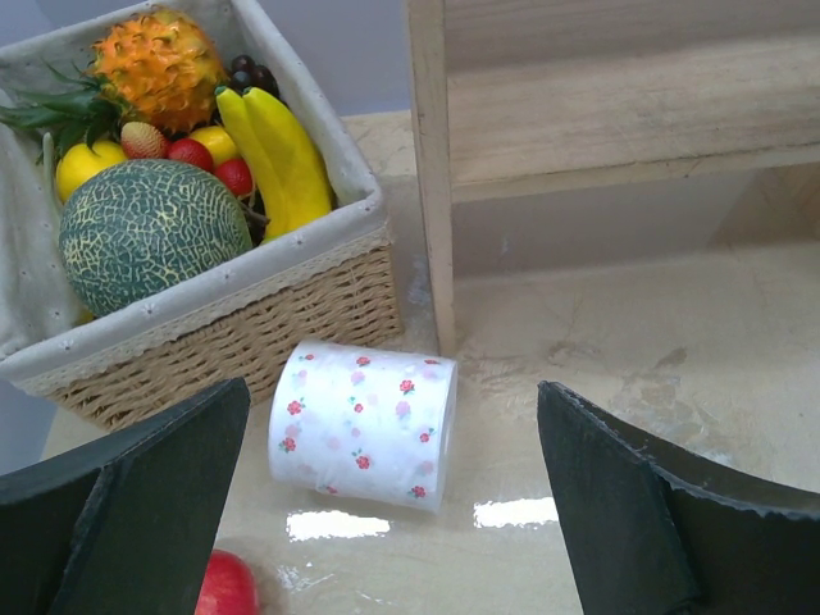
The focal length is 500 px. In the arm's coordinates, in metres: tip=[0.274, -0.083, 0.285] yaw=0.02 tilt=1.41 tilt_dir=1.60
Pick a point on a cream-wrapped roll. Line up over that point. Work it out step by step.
Cream-wrapped roll: at (360, 415)
Spot straight below the gripper: (436, 538)
Offset right in the image: about -0.043 m
Offset up in the image: about 0.059 m
Image right, in the arm's axes = (cos(yaw), sin(yaw)) = (cos(0.02), sin(0.02)) = (1.000, 0.020)
Image up, in the arm's axes = (-sin(yaw), cos(yaw)) = (-0.020, 1.000)
Move = offset right * image right + offset up * image up = -0.043 * (1.000, 0.020) + 0.059 * (-0.020, 1.000) = (-0.044, 0.058) m
Target = tip + move = (0.274, -0.083) + (-0.044, 0.058) = (0.230, -0.025) m
Length of the move = sqrt((-0.044)^2 + 0.058^2) = 0.073 m
Lined up to begin with (within 0.02 m)? 0.073 >= 0.02, so no
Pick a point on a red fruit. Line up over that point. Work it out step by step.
Red fruit: at (186, 150)
Spot straight below the gripper: (436, 538)
Offset right in the image: about -0.206 m
Offset up in the image: about 0.299 m
Image right, in the arm's axes = (cos(yaw), sin(yaw)) = (cos(0.02), sin(0.02)) = (1.000, 0.020)
Image up, in the arm's axes = (-sin(yaw), cos(yaw)) = (-0.020, 1.000)
Move = offset right * image right + offset up * image up = -0.206 * (1.000, 0.020) + 0.299 * (-0.020, 1.000) = (-0.212, 0.295) m
Target = tip + move = (0.274, -0.083) + (-0.212, 0.295) = (0.062, 0.212) m
Length of the move = sqrt((-0.212)^2 + 0.295^2) = 0.363 m
Lined up to begin with (within 0.02 m)? 0.363 >= 0.02, so no
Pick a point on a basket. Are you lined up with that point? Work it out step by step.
Basket: at (317, 282)
Spot straight below the gripper: (436, 538)
Offset right in the image: about -0.075 m
Offset up in the image: about 0.152 m
Image right, in the arm's axes = (cos(yaw), sin(yaw)) = (cos(0.02), sin(0.02)) = (1.000, 0.020)
Image up, in the arm's axes = (-sin(yaw), cos(yaw)) = (-0.020, 1.000)
Move = offset right * image right + offset up * image up = -0.075 * (1.000, 0.020) + 0.152 * (-0.020, 1.000) = (-0.078, 0.150) m
Target = tip + move = (0.274, -0.083) + (-0.078, 0.150) = (0.196, 0.067) m
Length of the move = sqrt((-0.078)^2 + 0.150^2) = 0.169 m
Lined up (within 0.02 m)? 0.169 >= 0.02, so no
